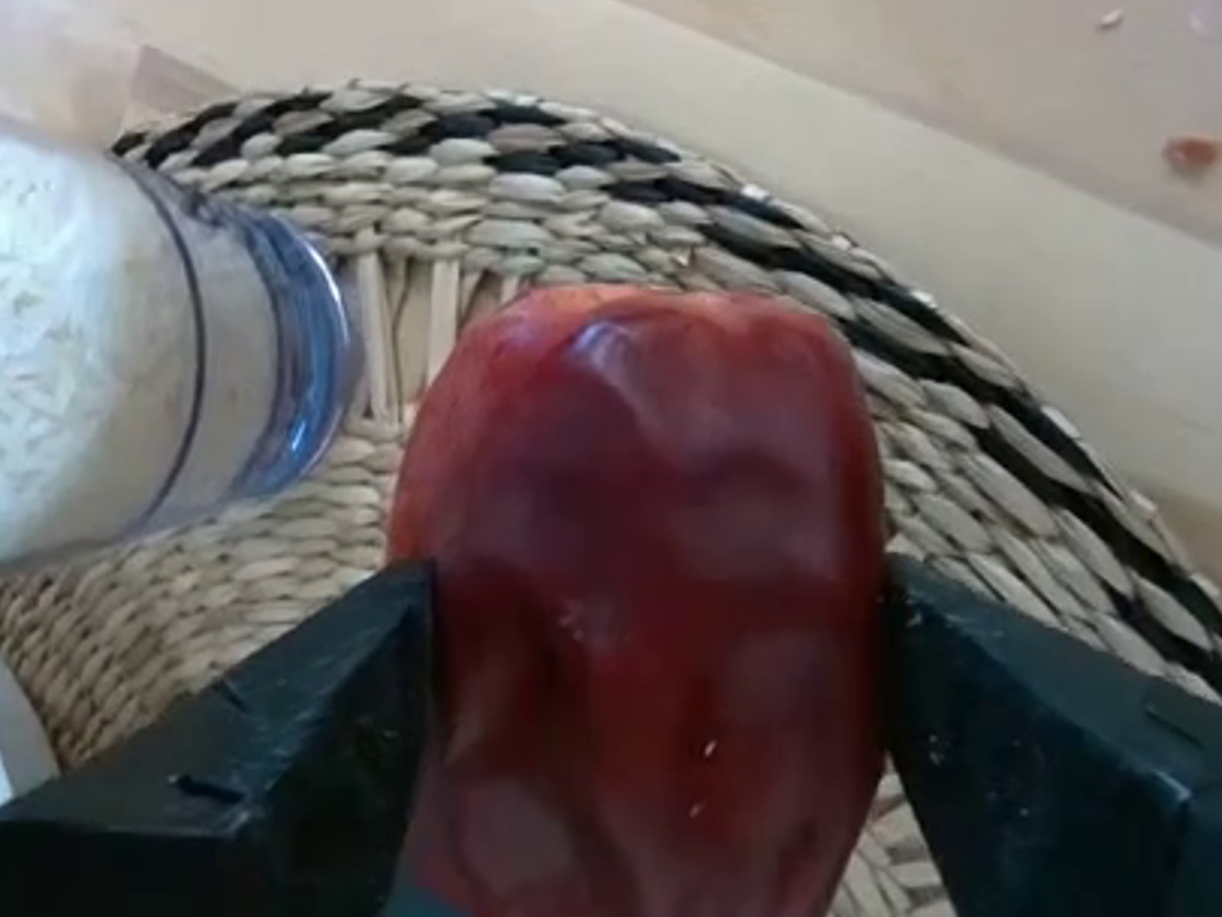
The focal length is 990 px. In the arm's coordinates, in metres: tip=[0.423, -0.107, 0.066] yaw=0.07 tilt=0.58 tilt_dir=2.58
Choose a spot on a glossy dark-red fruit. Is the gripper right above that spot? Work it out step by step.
Glossy dark-red fruit: at (641, 583)
Going straight down, the gripper lands at: (672, 607)
Error right in the image: about 0.004 m
Error up in the image: about 0.006 m
Image right, in the arm's axes = (cos(yaw), sin(yaw)) = (cos(0.07), sin(0.07)) = (0.998, 0.070)
Image up, in the arm's axes = (-sin(yaw), cos(yaw)) = (-0.070, 0.998)
Move = error right * image right + error up * image up = 0.004 * (0.998, 0.070) + 0.006 * (-0.070, 0.998) = (0.004, 0.006) m
New position = tip + move = (0.423, -0.107) + (0.004, 0.006) = (0.427, -0.101) m
Length of the move = sqrt(0.004^2 + 0.006^2) = 0.007 m
Lined up (within 0.02 m)? 0.007 < 0.02, so yes
